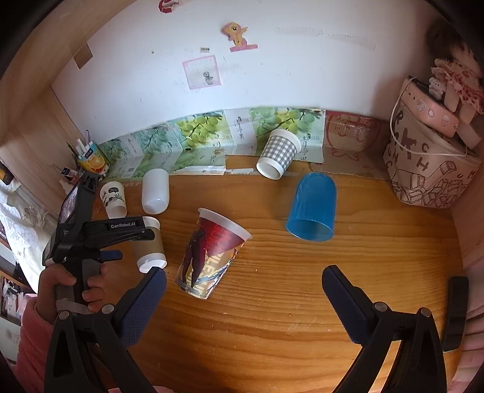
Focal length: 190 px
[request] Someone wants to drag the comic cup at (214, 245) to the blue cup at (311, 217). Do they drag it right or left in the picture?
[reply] right
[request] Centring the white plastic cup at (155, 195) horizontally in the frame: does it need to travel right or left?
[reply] right
